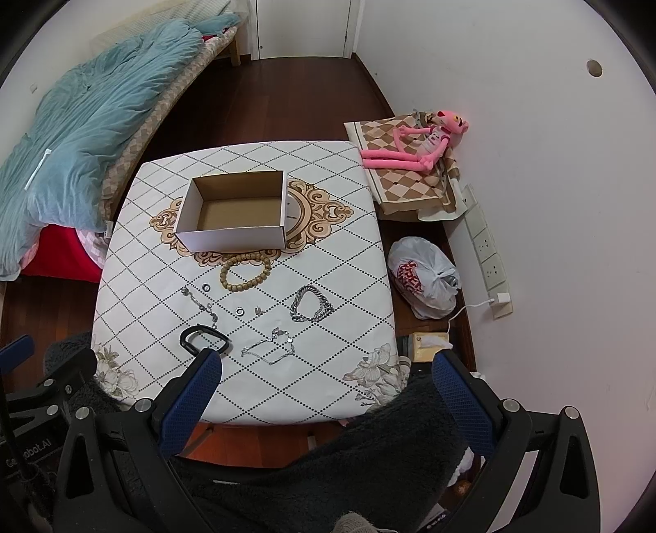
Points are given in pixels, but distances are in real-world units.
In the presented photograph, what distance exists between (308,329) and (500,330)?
0.600 meters

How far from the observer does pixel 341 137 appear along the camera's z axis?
3.967 ft

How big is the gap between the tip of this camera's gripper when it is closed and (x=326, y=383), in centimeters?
24.9

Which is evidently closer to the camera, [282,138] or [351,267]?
[351,267]

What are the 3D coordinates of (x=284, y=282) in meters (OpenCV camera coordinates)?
(-0.066, 0.006, 0.402)

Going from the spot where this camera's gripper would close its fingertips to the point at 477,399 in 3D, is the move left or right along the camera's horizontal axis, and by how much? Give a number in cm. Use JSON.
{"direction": "right", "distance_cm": 5.1}

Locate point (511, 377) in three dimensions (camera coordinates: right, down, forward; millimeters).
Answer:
(536, 287, 545)

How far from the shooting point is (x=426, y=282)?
2.336ft

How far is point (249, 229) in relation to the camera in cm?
35.8

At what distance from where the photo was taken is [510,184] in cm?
52.3

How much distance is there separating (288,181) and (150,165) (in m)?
0.392

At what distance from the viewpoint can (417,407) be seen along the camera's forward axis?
0.292 meters

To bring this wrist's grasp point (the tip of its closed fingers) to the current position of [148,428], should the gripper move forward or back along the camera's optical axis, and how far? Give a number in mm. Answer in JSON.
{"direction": "back", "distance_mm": 77}

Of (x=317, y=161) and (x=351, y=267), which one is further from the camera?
(x=317, y=161)

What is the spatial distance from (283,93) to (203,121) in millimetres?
571

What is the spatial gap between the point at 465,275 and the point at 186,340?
0.843m

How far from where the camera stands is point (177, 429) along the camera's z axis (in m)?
0.064

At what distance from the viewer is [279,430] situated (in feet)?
2.255

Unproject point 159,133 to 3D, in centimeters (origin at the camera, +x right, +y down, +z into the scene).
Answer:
(-107.3, -93.5, 116.6)

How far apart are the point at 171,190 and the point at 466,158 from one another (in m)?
0.878

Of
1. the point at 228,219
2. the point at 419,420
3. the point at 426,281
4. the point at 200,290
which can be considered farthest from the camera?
the point at 426,281

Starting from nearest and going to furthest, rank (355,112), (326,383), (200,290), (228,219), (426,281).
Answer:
(326,383) → (200,290) → (228,219) → (426,281) → (355,112)

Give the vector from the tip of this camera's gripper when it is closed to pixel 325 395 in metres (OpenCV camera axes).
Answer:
(-0.002, 0.134, 0.213)

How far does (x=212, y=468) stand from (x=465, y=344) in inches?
32.95

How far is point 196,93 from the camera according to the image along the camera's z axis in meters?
1.369

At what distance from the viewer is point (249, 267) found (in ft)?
1.335

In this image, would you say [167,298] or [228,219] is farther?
[228,219]
